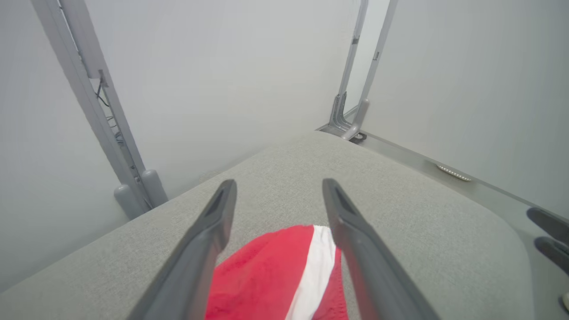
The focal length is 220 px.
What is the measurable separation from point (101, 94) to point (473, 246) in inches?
28.40

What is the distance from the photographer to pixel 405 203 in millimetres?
396

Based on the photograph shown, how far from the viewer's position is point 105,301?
0.724 ft

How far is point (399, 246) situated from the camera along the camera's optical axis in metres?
0.32

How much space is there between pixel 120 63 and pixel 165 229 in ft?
1.14

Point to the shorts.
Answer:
(266, 271)

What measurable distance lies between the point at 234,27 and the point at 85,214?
580 millimetres

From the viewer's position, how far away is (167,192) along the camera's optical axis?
62.0cm

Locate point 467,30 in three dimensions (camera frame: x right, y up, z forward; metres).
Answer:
(0.535, 0.369, 0.613)

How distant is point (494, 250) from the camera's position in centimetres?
33.7

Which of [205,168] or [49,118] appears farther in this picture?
[205,168]

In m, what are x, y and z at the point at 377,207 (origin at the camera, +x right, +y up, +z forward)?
(0.160, -0.089, 0.377)

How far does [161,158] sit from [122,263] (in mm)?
376

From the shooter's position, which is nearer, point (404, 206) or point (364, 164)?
point (404, 206)

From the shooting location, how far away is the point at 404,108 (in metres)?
0.83

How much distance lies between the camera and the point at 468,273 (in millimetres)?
301

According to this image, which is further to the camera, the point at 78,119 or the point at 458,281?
the point at 78,119

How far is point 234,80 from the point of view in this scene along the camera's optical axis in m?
0.65
